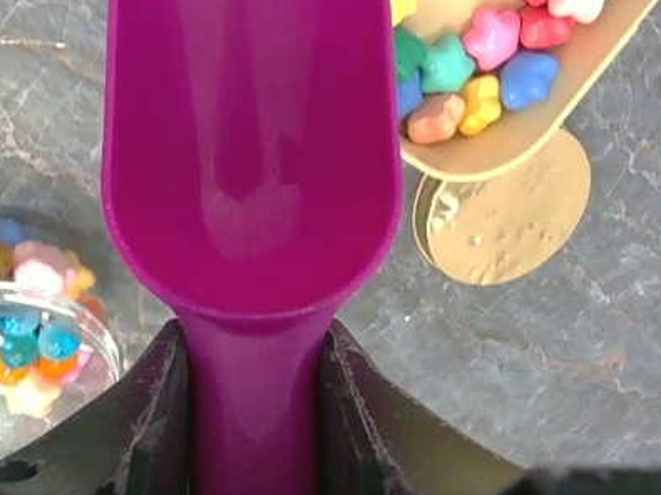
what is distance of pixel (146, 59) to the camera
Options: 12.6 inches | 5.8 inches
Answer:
5.8 inches
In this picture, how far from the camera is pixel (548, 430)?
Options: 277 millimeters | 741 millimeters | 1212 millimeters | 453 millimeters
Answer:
453 millimeters
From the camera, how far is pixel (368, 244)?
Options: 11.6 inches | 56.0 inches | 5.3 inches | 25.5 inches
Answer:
5.3 inches
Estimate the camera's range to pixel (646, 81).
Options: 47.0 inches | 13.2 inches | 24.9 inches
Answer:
13.2 inches
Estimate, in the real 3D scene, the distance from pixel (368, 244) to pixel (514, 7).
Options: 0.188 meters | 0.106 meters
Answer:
0.188 meters
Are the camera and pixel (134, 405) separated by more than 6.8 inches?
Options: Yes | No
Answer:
No
